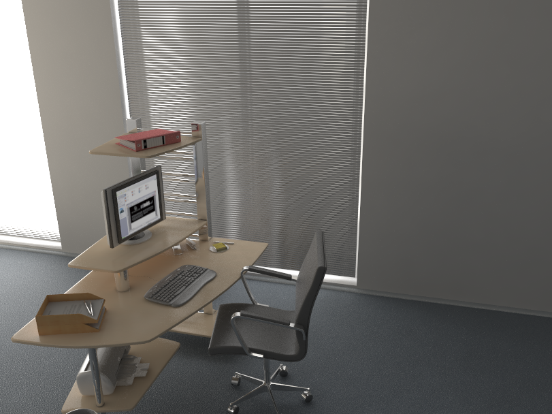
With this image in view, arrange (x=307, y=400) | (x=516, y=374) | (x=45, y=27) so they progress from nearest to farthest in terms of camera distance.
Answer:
(x=307, y=400) → (x=516, y=374) → (x=45, y=27)

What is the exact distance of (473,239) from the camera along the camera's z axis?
4.57 meters

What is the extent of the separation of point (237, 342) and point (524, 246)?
2390 mm

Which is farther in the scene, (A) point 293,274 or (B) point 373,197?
(A) point 293,274

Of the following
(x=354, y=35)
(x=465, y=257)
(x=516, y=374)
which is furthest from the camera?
(x=465, y=257)

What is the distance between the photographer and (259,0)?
4.45 metres

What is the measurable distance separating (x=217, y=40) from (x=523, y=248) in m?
2.79

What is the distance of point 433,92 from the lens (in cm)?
427

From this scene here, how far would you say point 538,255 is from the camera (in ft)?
14.7

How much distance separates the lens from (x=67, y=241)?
5.66 m

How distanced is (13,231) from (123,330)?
3272 mm

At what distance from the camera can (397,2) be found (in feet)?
13.6

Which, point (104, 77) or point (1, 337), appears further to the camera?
point (104, 77)

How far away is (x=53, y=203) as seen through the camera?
5.63m

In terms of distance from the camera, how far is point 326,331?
444cm

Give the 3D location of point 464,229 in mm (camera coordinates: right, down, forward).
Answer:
(1428, 168, 4560)

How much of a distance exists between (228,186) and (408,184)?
58.7 inches

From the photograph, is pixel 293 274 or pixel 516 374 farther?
pixel 293 274

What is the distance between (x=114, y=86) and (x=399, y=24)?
232 cm

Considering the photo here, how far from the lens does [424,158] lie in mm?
4456

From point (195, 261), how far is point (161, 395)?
87 cm

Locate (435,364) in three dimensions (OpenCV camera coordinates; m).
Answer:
(1.08, 1.07, 4.05)

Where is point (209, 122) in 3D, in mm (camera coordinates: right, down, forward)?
(-540, -680, 4908)
